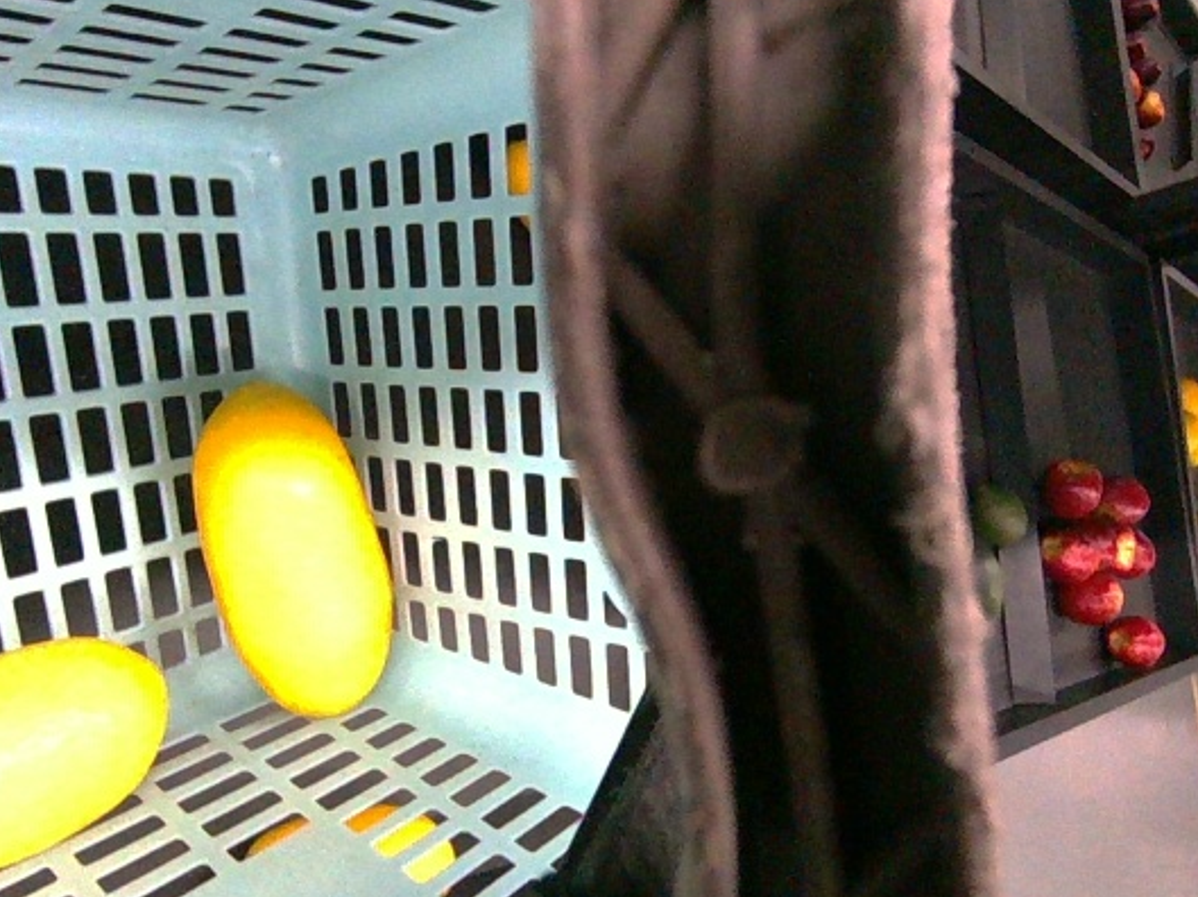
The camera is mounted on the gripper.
Taking its longest dimension, the mango measures about 114 mm.
The span of the mango from edge to edge is 54 mm.
Of the lemon and the mango, the one nearer the lens is the lemon.
